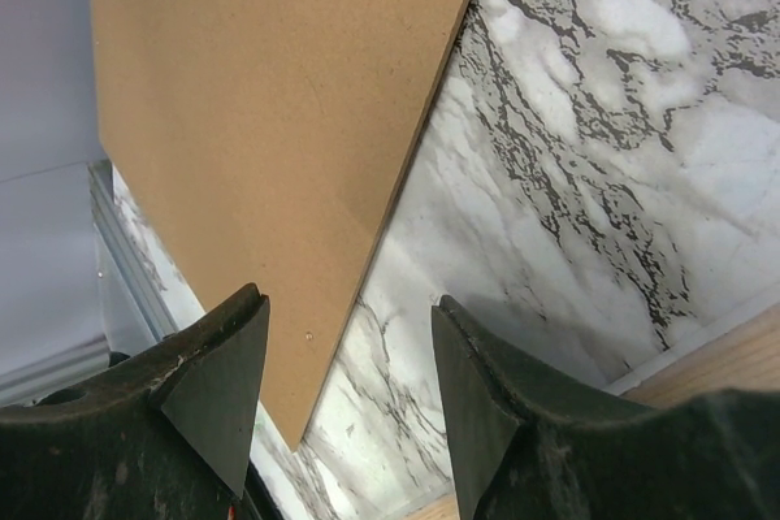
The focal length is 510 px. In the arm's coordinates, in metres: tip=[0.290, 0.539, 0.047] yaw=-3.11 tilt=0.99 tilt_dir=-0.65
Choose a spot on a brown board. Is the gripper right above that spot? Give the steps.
Brown board: at (269, 57)
Where the gripper would land: (417, 281)
Gap right in the picture ≈ -0.077 m
Gap up in the picture ≈ 0.071 m
Picture right, in the arm's axes = (cos(yaw), sin(yaw)) = (cos(-3.11), sin(-3.11)) = (-1.000, -0.032)
Picture up, in the arm's axes = (-sin(yaw), cos(yaw)) = (0.032, -1.000)
Move = gap right * picture right + gap up * picture up = -0.077 * (-1.000, -0.032) + 0.071 * (0.032, -1.000) = (0.079, -0.069) m
Target = tip + move = (0.290, 0.539) + (0.079, -0.069) = (0.369, 0.470) m
Distance to move = sqrt(0.079^2 + (-0.069)^2) = 0.105 m
Lined up (within 0.02 m)? 0.105 >= 0.02, so no
